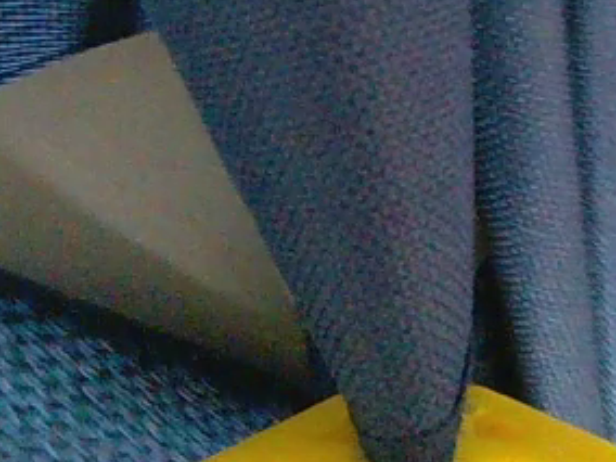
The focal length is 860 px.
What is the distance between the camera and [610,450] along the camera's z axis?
2.98 inches

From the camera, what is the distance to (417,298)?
0.245 feet

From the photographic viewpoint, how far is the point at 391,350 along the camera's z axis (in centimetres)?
7.4

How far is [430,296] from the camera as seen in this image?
0.076 m

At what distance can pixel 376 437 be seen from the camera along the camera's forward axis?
0.079 m

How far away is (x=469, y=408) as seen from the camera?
0.085 m

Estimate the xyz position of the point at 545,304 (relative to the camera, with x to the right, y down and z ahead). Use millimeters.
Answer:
(31, 10, 111)

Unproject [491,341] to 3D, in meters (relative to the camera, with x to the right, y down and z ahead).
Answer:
(0.024, 0.014, 0.113)

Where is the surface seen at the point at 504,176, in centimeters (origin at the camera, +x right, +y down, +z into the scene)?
(2.4, -0.7, 10.5)

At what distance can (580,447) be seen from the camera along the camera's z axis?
7.6cm

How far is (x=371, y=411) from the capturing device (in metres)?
0.077

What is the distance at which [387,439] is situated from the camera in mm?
80
